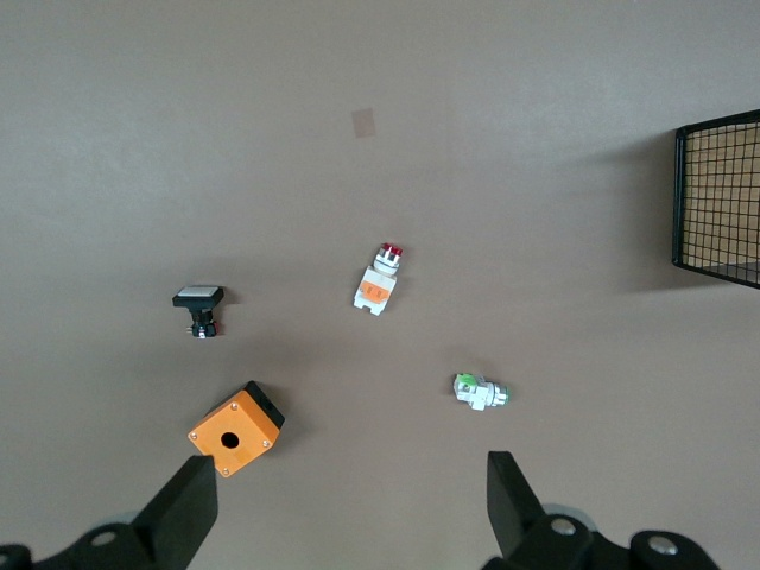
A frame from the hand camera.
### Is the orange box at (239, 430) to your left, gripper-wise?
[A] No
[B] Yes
B

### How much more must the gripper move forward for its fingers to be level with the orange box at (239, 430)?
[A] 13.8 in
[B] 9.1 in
A

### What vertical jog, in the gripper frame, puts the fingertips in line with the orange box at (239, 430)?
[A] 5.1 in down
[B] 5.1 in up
A

